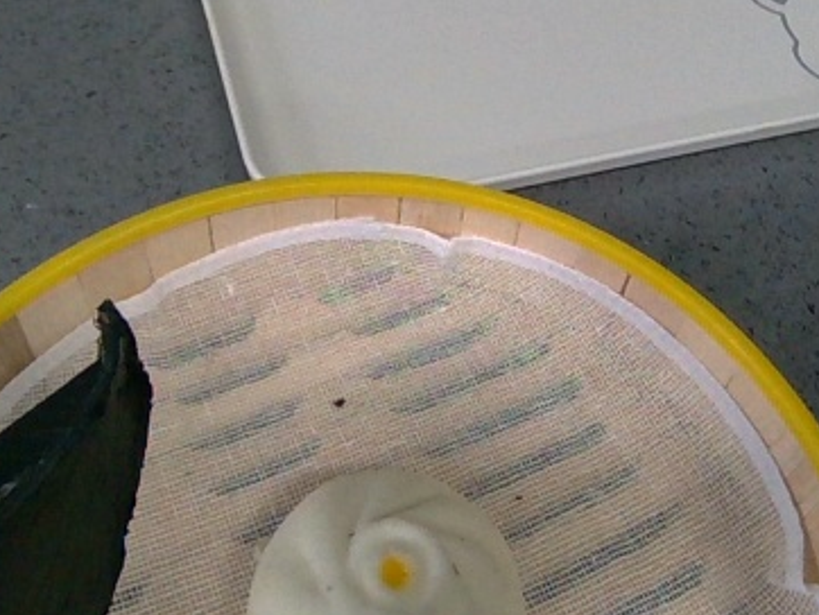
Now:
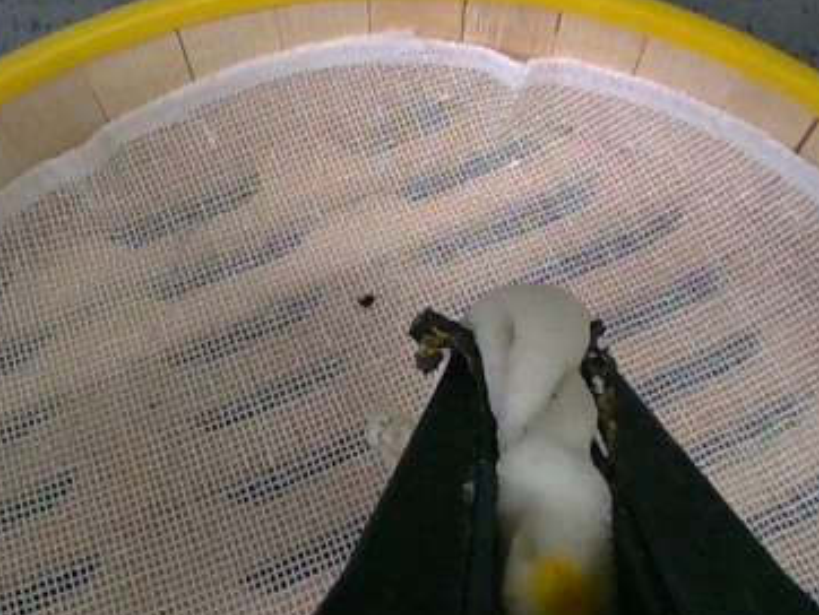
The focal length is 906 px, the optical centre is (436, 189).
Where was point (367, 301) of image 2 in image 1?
[340, 403]
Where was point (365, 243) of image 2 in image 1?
[335, 365]
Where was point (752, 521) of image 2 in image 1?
[603, 550]
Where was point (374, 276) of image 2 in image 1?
[345, 386]
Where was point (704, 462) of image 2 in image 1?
[572, 511]
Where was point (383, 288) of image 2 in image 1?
[351, 394]
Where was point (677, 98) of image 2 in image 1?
[548, 262]
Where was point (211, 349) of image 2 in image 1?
[230, 435]
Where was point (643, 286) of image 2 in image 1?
[531, 393]
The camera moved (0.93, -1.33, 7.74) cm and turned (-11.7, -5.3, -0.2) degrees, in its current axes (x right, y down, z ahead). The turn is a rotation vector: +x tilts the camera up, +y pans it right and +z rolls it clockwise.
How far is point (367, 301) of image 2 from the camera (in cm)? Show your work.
Match in image 1: (340, 403)
Lens distortion: small
Corrected for the turn = (340, 403) rotated by (11.7, 5.3, 0.2) degrees = (425, 213)
Shift in y = 213 - 301 = -88 px
Pixels from centre = 213 - 189 = 24 px
Depth = (focal length * move down - pixels from centre * move ahead) / shift = (906 * (-1.33) - 24 * 7.74) / (-88) = (-1204.98 - 185.76) / (-88) = -1390.74 / (-88) = 15.8 cm
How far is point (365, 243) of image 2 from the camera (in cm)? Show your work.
Match in image 1: (335, 365)
Lens distortion: small
Corrected for the turn = (335, 365) rotated by (11.7, 5.3, 0.2) degrees = (420, 177)
Shift in y = 177 - 243 = -66 px
Pixels from centre = 177 - 189 = -12 px
Depth = (focal length * move down - pixels from centre * move ahead) / shift = (906 * (-1.33) - (-12) * 7.74) / (-66) = (-1204.98 - (-92.88)) / (-66) = -1112.1 / (-66) = 16.8 cm
